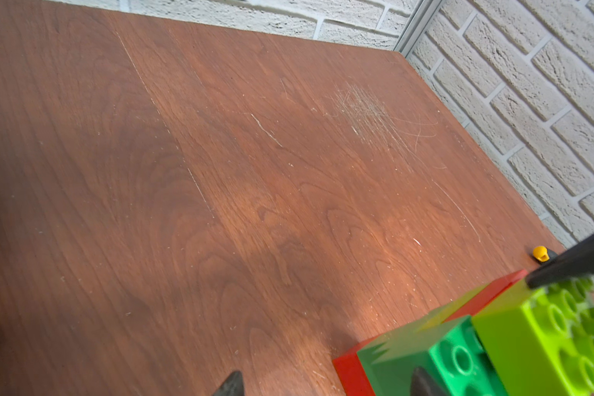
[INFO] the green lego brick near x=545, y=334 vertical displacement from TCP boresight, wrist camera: Up: 1.8 centimeters
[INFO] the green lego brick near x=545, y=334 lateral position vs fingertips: Right: 7.4 centimeters
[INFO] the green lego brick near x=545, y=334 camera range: 8.9 centimeters
